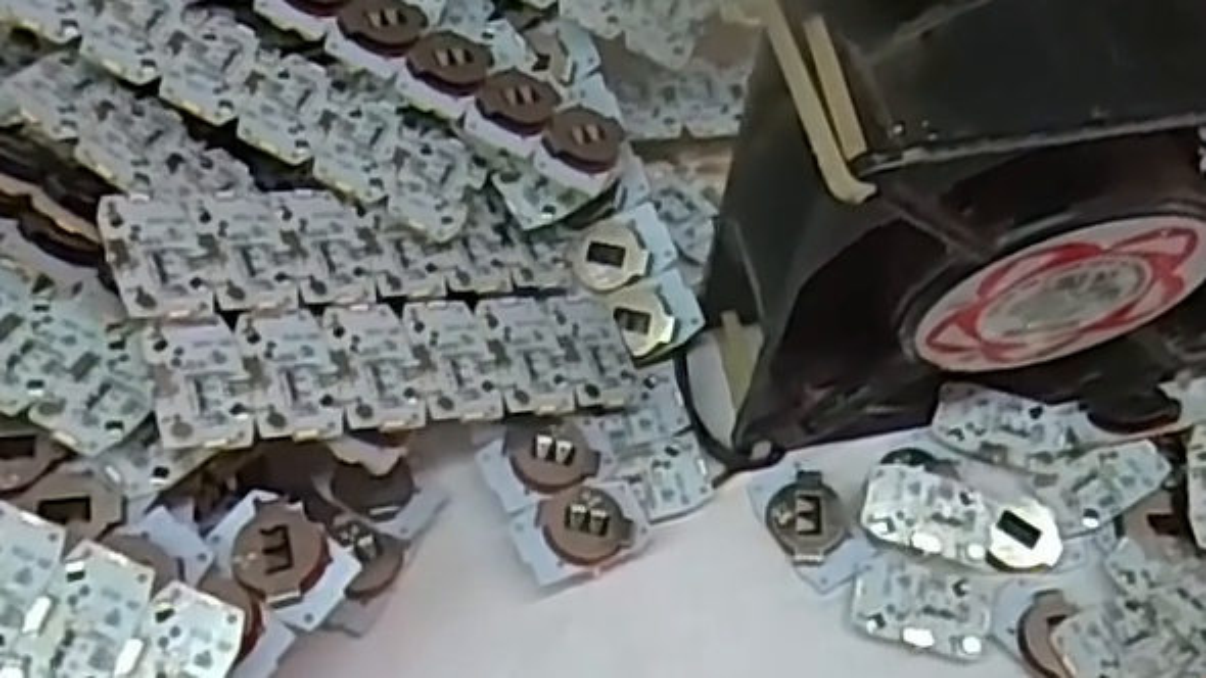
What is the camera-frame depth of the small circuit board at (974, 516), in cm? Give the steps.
Edge pixels: (864, 491), (1063, 541)
Actual span across the view ≈ 4.6 cm
Span in pixels = √((1063 − 864)² + (541 − 491)²) = 205 px
Focal length ≈ 1270 px
Distance from the camera = focal length × actual span ÷ span in pixels = 1270 × 4.6 ÷ 205 = 28.5 cm
